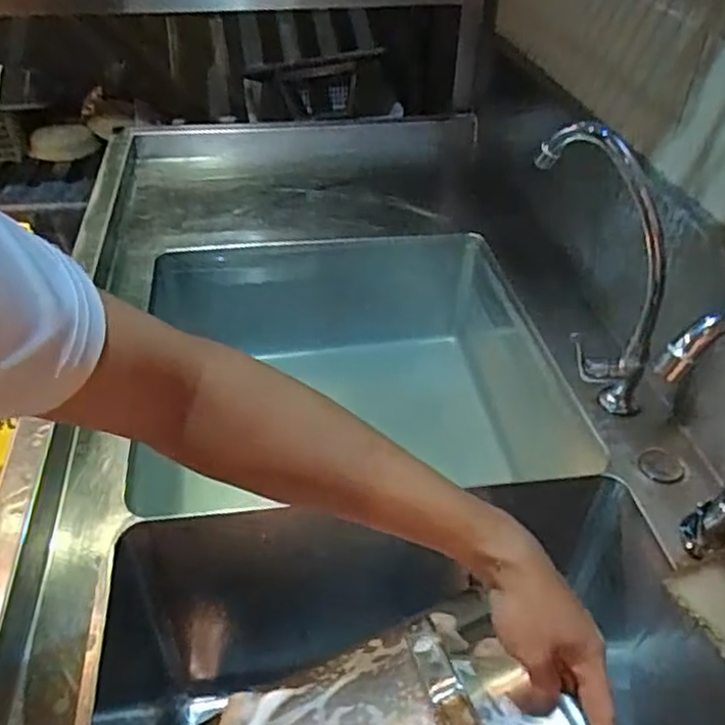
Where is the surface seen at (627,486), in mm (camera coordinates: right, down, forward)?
(274, 128, 726)

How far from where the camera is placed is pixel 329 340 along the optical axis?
1.096 meters

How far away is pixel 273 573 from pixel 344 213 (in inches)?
26.17

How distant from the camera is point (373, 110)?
5.589 feet

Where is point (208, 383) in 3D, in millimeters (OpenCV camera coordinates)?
(-88, 12, 392)

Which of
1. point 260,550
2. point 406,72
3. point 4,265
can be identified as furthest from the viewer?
point 406,72

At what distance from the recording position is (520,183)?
44.08 inches

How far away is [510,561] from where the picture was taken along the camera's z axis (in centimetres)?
43.9

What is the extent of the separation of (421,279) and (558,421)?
0.979 feet

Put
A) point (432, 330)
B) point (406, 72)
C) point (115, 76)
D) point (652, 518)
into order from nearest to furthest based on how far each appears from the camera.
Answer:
point (652, 518) < point (432, 330) < point (406, 72) < point (115, 76)

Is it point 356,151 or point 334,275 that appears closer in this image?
point 334,275

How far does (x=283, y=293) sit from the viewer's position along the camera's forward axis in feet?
3.616

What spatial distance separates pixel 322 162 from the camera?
1315mm

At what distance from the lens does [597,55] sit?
1022mm

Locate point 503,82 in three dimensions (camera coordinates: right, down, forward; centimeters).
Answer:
(27.7, -55.3, 137.1)

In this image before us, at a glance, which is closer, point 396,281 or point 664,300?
point 664,300

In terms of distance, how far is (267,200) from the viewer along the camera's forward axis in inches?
47.34

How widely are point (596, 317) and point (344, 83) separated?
1055 millimetres

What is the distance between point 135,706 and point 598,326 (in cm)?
75.6

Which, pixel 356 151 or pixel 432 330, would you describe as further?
pixel 356 151

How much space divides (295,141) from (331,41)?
403 mm

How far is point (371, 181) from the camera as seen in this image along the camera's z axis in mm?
1279

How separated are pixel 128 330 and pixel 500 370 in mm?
806
